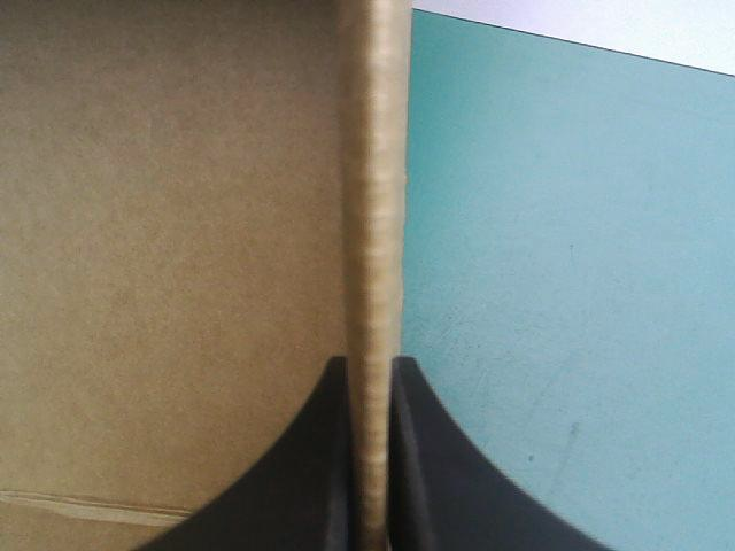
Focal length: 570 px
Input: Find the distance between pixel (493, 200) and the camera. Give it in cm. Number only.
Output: 49.6
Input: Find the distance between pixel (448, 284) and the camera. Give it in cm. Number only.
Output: 46.8
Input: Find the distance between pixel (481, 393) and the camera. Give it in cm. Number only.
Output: 42.9
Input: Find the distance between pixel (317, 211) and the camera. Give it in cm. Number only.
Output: 17.6
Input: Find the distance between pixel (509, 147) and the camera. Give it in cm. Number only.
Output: 51.6
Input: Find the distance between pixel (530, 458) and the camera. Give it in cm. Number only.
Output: 40.6
